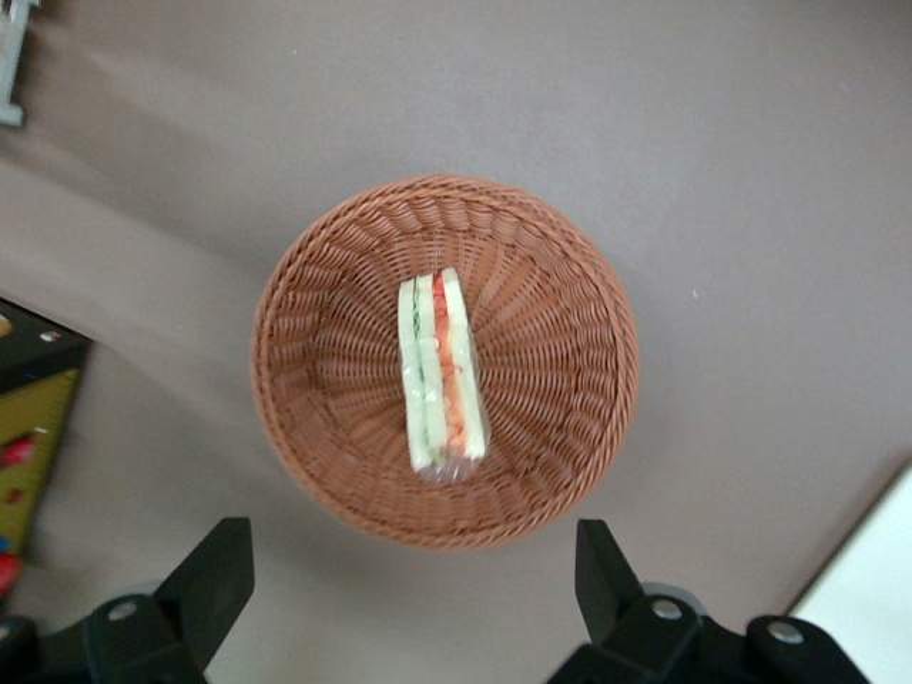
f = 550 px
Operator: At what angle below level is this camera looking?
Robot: 77 degrees
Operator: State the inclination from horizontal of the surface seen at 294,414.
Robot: 62 degrees
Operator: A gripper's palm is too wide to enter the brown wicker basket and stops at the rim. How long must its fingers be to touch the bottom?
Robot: 43 millimeters
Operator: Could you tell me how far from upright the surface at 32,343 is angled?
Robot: 0 degrees
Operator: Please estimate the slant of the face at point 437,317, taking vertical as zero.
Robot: 44 degrees
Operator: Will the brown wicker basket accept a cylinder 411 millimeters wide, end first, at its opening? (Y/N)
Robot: N
